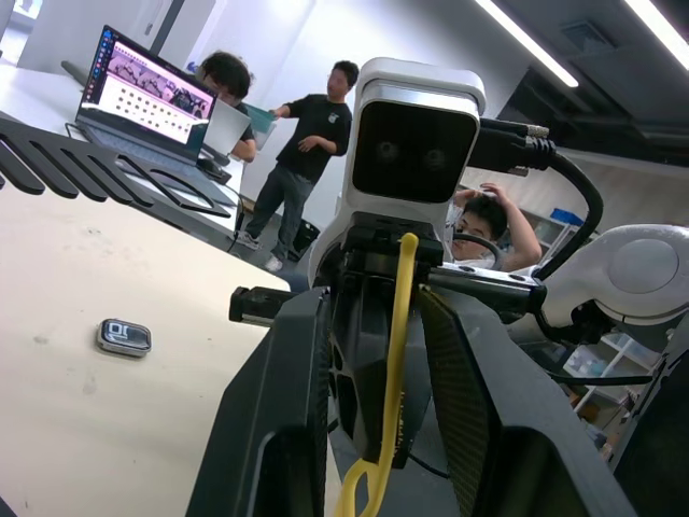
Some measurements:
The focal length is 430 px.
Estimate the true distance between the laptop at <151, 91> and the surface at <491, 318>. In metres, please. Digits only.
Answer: 1.109
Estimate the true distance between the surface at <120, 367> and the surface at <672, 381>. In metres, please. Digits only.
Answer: 0.360
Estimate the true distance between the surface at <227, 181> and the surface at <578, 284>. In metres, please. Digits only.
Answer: 1.108
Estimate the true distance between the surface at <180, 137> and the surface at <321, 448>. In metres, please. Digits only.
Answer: 1.143
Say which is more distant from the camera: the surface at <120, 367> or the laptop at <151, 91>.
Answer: laptop at <151, 91>
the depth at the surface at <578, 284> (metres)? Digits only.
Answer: 0.273
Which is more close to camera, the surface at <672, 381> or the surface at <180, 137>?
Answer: surface at <672, 381>
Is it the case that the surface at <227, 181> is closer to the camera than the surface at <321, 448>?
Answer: No
